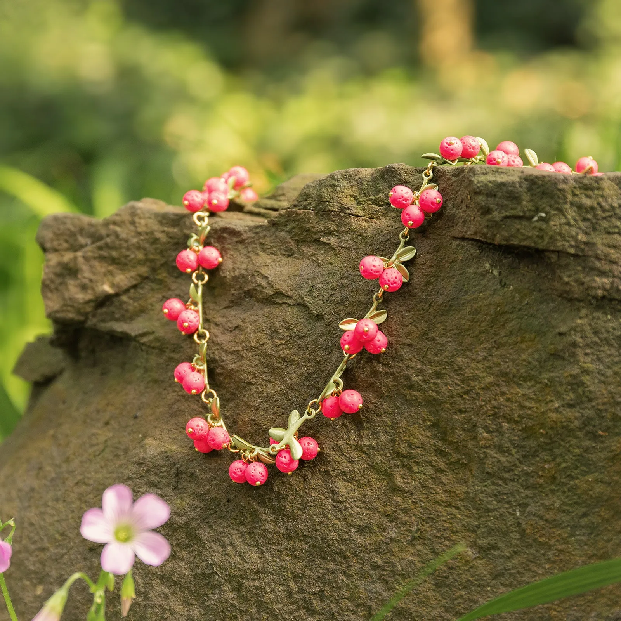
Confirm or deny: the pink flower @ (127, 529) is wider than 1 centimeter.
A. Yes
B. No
A
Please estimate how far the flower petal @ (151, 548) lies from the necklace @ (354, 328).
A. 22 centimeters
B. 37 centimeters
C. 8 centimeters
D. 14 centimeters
C
